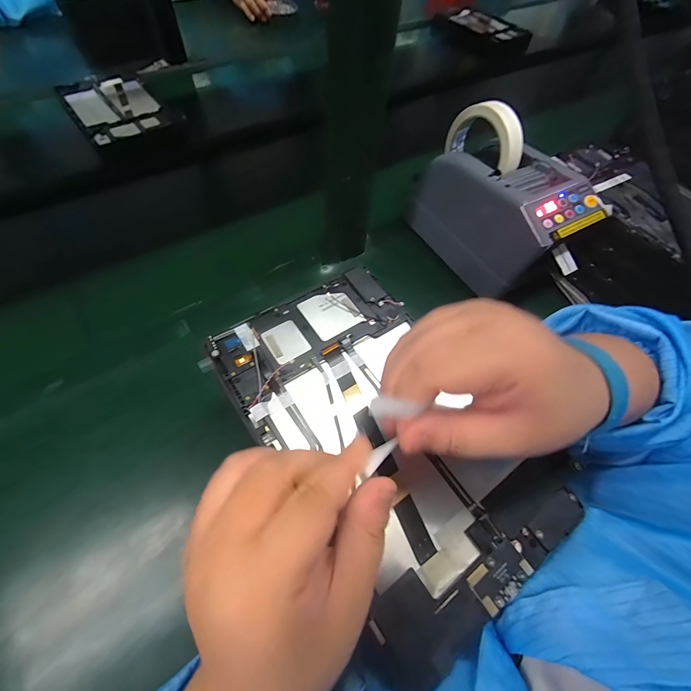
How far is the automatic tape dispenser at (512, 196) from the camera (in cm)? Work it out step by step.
Edge pixels: (464, 108), (585, 228)
True size ≈ 21.0 cm
Size in the image = √((585 − 464)² + (228 − 108)²) = 170 px
Focal length ≈ 330 px
Distance from the camera = focal length × true size ÷ size in the image = 330 × 21.0 ÷ 170 = 40.8 cm
